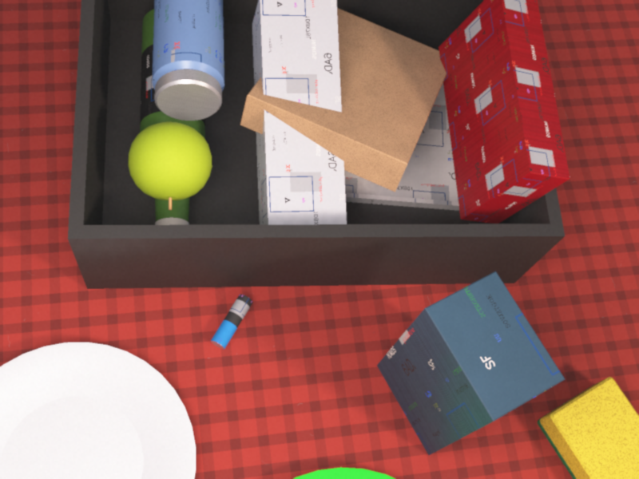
**Question:** Of the two, point [231, 298] and point [81, 166], which one is farther back? Tell me briefly.
**Answer:** Out of point [231, 298] and point [81, 166], the one further from the camera is point [231, 298].

**Question:** What depth does the camera see the box at [502, 111] at? Tell me briefly.
**Answer:** The box at [502, 111] lies at roughly 700 mm from the camera.

**Question:** What's the distance to point [103, 170] from the camera position? Tell me briefly.
**Answer:** The camera is separated from point [103, 170] by 772 mm.

